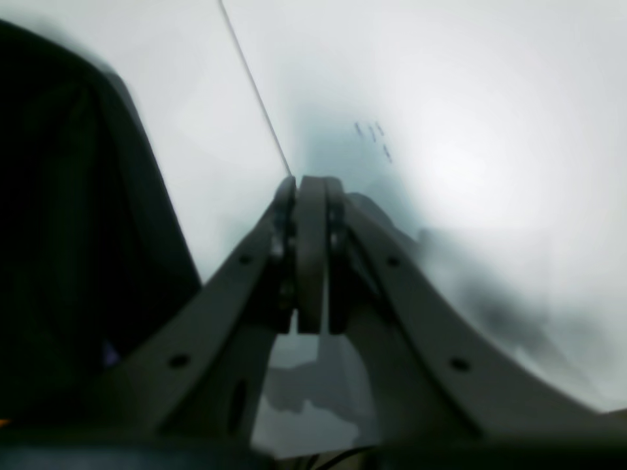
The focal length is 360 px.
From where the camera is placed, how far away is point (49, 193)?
16.2cm

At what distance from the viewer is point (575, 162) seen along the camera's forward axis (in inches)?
4.42

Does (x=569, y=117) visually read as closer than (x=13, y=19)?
Yes

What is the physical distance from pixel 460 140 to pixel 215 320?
3.84 inches

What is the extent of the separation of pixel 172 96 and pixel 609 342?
0.184 m

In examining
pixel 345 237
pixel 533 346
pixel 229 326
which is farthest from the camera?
pixel 533 346

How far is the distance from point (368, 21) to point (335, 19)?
11 mm

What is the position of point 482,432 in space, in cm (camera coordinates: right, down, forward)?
(2.2, 2.6, 4.6)

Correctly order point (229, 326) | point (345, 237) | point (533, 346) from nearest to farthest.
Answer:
point (229, 326) → point (345, 237) → point (533, 346)

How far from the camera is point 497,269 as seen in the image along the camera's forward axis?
12.5 centimetres

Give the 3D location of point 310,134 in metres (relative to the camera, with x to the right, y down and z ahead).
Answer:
(-0.001, -0.037, 0.132)

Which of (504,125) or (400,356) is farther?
(504,125)

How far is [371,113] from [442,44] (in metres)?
0.030

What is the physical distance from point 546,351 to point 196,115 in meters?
0.158

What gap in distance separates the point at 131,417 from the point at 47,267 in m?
0.158

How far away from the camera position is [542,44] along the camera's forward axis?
0.353ft

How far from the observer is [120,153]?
0.149 meters

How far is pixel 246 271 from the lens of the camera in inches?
3.14

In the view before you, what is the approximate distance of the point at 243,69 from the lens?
0.133 meters

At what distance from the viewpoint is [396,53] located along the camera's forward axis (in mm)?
118

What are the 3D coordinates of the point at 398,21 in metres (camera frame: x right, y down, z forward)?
(0.028, -0.070, 0.116)

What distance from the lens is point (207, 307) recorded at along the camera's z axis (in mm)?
71
